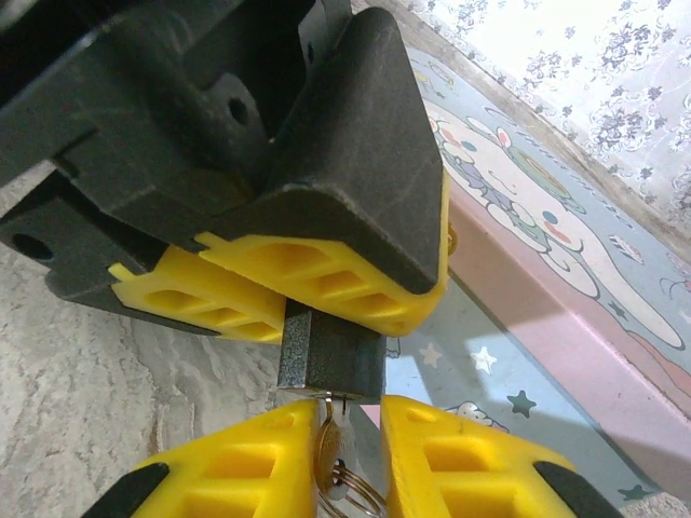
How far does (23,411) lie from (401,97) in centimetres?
12.7

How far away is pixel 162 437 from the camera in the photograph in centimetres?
12.4

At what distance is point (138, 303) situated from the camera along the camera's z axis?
0.07 meters

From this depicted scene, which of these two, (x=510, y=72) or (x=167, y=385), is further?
(x=510, y=72)

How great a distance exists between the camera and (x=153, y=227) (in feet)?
0.16

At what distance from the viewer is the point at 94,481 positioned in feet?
0.36

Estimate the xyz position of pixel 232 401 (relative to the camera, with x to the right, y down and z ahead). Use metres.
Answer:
(-0.038, 0.047, 0.139)

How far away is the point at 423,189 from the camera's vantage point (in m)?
0.08

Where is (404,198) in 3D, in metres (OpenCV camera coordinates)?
(0.009, -0.010, 0.067)

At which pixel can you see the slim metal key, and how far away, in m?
(326, 447), 0.085 m

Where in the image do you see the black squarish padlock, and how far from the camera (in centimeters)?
(329, 350), 8.6 centimeters

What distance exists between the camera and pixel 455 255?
0.11 metres

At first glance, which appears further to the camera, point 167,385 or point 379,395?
point 167,385

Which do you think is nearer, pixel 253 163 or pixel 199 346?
pixel 253 163

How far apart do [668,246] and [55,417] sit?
1.617 feet

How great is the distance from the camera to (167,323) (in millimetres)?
89

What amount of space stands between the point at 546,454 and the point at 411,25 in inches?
22.01

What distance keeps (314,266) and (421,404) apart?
4.0 centimetres

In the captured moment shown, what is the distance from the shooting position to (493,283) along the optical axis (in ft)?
0.36
